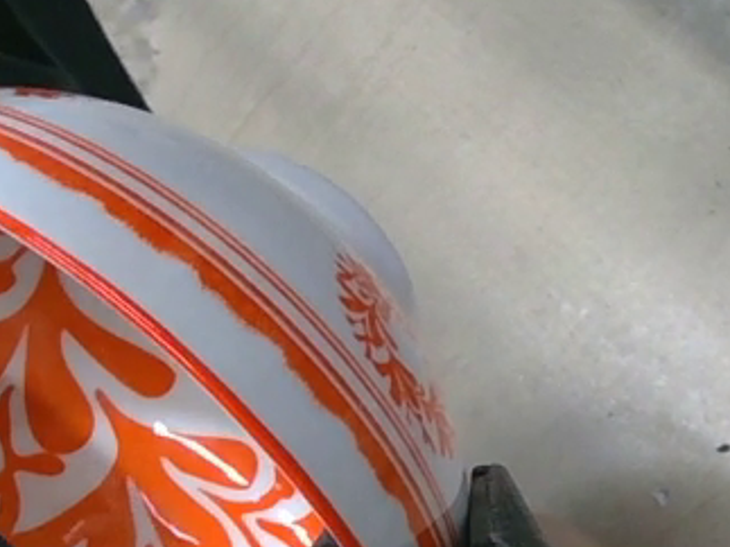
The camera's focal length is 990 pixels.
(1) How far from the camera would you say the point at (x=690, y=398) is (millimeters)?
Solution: Approximately 279 mm
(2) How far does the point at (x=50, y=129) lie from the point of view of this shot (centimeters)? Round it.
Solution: Approximately 11 cm
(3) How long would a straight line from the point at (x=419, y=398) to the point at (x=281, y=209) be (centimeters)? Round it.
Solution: Approximately 3 cm
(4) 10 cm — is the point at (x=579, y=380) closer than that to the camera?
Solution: Nope
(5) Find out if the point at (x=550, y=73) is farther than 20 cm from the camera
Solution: Yep
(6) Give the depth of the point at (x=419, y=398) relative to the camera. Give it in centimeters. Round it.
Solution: Approximately 11 cm
